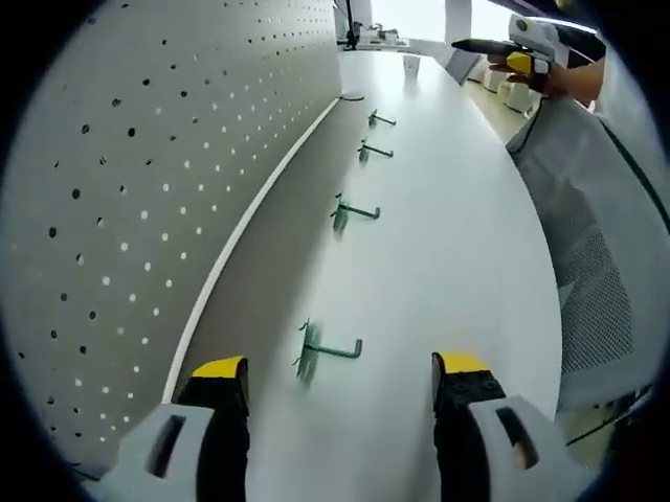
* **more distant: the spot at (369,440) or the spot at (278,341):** the spot at (278,341)
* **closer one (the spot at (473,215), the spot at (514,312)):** the spot at (514,312)
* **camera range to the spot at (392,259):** 18.8 cm
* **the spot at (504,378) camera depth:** 12.1 cm
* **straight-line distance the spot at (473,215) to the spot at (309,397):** 23.4 cm
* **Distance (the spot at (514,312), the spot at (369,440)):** 16.2 cm
